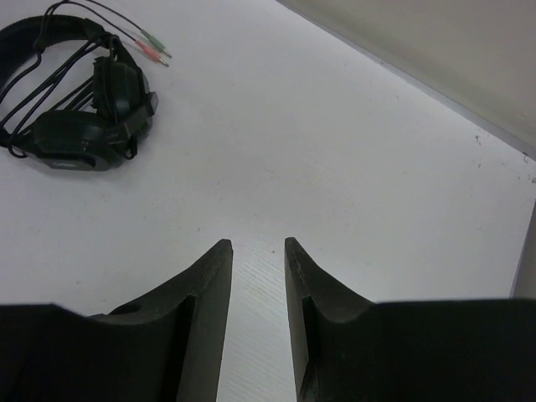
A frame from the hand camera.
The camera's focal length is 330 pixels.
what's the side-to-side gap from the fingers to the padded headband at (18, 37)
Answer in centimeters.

left by 27.2

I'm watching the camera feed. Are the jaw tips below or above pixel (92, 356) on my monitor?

above

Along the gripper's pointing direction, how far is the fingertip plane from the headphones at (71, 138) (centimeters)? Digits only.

16.0

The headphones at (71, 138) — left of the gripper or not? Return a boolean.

true

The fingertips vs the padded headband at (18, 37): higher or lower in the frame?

lower

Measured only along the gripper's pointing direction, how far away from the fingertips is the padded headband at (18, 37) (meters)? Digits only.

0.295

